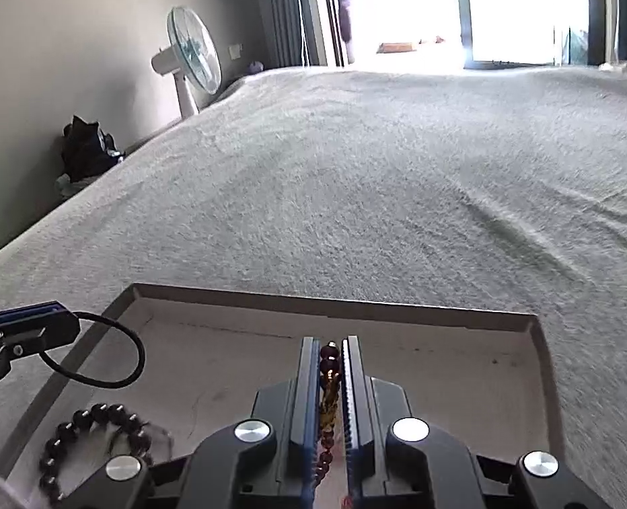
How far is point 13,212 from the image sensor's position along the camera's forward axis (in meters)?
1.225

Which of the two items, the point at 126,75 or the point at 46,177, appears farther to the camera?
the point at 126,75

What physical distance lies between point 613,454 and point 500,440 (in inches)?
2.73

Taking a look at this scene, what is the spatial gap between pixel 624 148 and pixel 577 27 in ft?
6.662

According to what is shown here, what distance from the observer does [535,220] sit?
0.352m

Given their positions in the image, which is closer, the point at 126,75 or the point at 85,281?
the point at 85,281

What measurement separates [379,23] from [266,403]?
298.5cm

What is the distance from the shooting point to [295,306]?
0.269 m

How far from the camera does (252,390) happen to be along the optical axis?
25.1 cm

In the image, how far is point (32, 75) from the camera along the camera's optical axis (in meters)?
1.175

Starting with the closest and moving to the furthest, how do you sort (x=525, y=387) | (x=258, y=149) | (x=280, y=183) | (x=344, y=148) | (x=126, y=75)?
1. (x=525, y=387)
2. (x=280, y=183)
3. (x=344, y=148)
4. (x=258, y=149)
5. (x=126, y=75)

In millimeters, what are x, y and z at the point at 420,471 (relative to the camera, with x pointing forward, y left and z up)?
(69, -20, -41)

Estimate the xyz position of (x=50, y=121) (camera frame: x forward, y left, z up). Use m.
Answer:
(1.295, 1.013, 0.506)

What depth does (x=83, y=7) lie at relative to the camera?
4.184 ft

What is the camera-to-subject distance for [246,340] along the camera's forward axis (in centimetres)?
28.9

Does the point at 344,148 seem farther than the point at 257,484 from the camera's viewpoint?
Yes

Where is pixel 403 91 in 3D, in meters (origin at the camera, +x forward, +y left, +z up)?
(0.718, -0.167, 0.304)

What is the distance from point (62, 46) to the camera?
1251mm

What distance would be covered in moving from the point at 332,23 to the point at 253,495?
2.722 m

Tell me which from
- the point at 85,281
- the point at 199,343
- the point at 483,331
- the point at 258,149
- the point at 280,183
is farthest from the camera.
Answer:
the point at 258,149

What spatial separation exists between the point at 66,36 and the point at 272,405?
1.755 meters

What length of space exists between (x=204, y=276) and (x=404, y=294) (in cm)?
17.4

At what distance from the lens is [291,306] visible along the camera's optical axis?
270 mm
